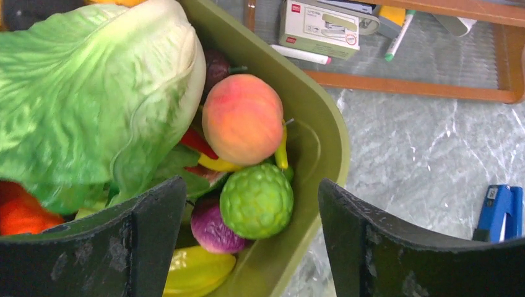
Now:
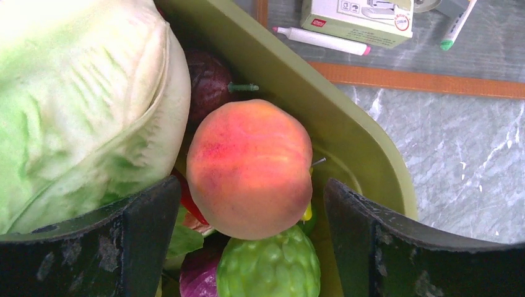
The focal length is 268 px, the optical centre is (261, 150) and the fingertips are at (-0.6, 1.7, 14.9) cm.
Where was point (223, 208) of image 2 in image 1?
[227, 133]
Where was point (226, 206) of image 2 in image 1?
[228, 131]
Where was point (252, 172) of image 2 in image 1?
[244, 110]
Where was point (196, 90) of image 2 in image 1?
[208, 70]
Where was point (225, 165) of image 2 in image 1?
[227, 106]
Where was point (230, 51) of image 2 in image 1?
[230, 47]
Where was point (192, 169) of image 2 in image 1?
[207, 112]
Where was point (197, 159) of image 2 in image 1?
[209, 106]
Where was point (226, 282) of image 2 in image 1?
[228, 199]
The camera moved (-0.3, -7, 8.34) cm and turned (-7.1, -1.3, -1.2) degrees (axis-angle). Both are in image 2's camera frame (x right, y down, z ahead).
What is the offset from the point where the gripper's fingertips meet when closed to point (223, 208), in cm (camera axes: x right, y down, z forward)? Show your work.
In image 1: (227, 133)
Lens distortion: small
With the camera's turn undone = (227, 133) rotated by (7.1, 1.3, 1.2) degrees = (233, 99)
Disparity in y = 99 - 208 = -109 px
Pixels from centre = 99 - 150 = -51 px
Depth = (focal length * move down - pixels from centre * move ahead) / disparity = (268 * (-7) - (-51) * 8.34) / (-109) = (-1876 - (-425.34)) / (-109) = -1450.66 / (-109) = 13.3 cm
Right of the camera = (x - centre x) * depth / focal length = (223 - 261) * 13.3 / 268 = -1.9 cm
Down from the camera = (y - centre y) * depth / focal length = (208 - 150) * 13.3 / 268 = 2.9 cm
From the fingertips = (right, down, depth) - fingertips = (-1.9, 2.9, 13.3) - (-0.6, 1.7, 14.9) = (-1.3, 1.2, -1.6) cm
If I closed now, would that point be between the fingertips? yes
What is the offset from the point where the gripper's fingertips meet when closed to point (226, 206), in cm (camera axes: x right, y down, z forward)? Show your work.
In image 1: (228, 131)
Lens distortion: small
With the camera's turn undone = (228, 131) rotated by (7.1, 1.3, 1.2) degrees = (234, 97)
Disparity in y = 97 - 206 = -109 px
Pixels from centre = 97 - 150 = -53 px
Depth = (focal length * move down - pixels from centre * move ahead) / disparity = (268 * (-7) - (-53) * 8.34) / (-109) = (-1876 - (-442.02)) / (-109) = -1433.98 / (-109) = 13.2 cm
Right of the camera = (x - centre x) * depth / focal length = (226 - 261) * 13.2 / 268 = -1.7 cm
Down from the camera = (y - centre y) * depth / focal length = (206 - 150) * 13.2 / 268 = 2.8 cm
From the fingertips = (right, down, depth) - fingertips = (-1.7, 2.8, 13.2) - (-0.6, 1.7, 14.9) = (-1.1, 1.1, -1.7) cm
If I closed now, would that point be between the fingertips? yes
